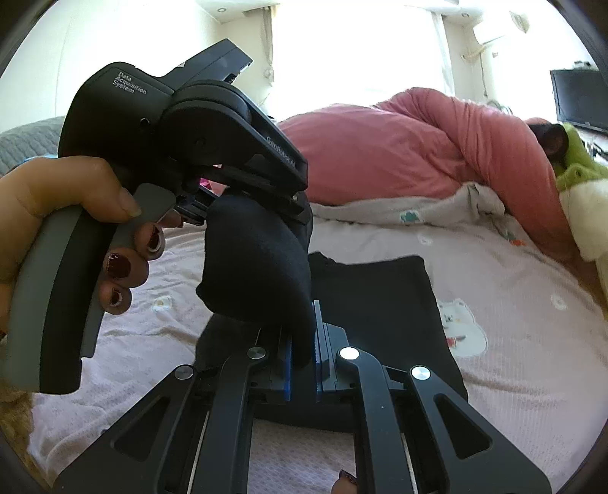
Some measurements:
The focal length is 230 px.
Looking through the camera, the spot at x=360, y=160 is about 458 millimetres away.
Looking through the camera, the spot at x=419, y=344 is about 179 millimetres away.
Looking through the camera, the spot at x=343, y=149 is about 465 millimetres away.
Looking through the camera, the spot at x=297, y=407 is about 139 millimetres away.
